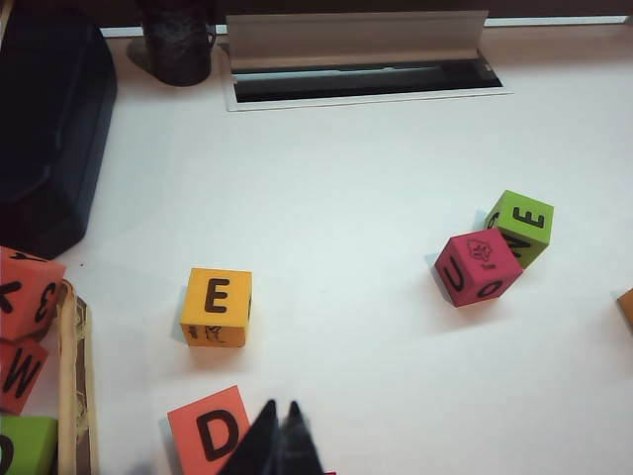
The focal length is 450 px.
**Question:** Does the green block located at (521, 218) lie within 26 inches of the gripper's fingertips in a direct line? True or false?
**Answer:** True

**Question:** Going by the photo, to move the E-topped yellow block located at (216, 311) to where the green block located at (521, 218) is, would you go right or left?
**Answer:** right

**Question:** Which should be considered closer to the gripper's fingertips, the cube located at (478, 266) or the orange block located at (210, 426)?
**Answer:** orange block

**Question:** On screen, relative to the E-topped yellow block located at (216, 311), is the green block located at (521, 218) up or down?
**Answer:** up

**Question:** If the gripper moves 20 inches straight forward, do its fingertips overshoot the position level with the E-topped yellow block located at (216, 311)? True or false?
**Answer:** True

